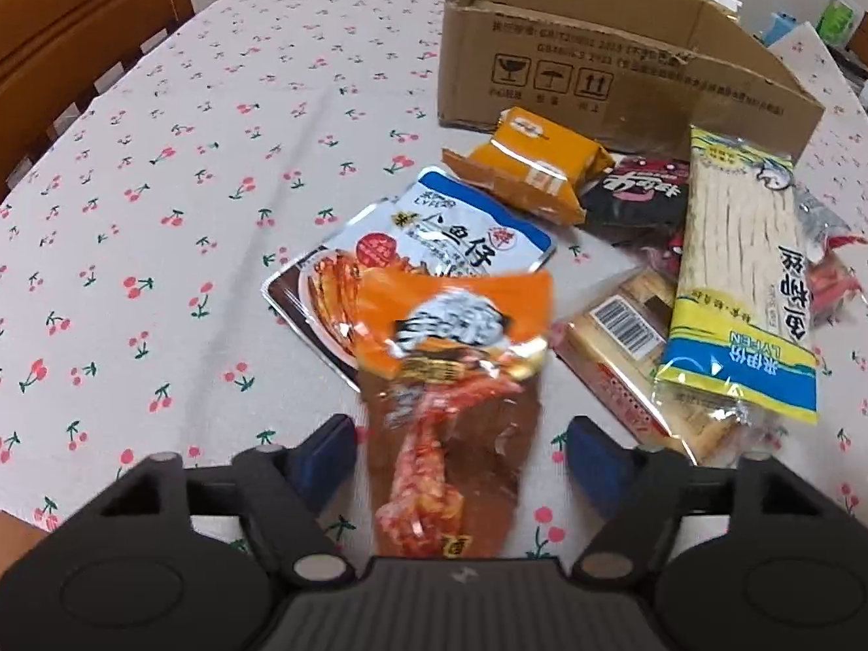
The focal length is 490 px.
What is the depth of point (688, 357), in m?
0.161
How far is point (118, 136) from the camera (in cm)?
25.6
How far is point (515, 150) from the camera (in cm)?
22.5
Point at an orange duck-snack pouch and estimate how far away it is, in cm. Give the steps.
Pixel: (449, 354)
Opposite edges: (367, 412), (538, 416)
Size in the image = √((538 − 367)² + (416 − 412)²) = 171 px
Physical size ≈ 5.4 cm
Distance = focal length × physical size ÷ size in the image = 490 × 5.4 ÷ 171 = 15.5 cm
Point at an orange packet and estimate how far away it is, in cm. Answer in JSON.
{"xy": [536, 165], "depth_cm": 22.1}
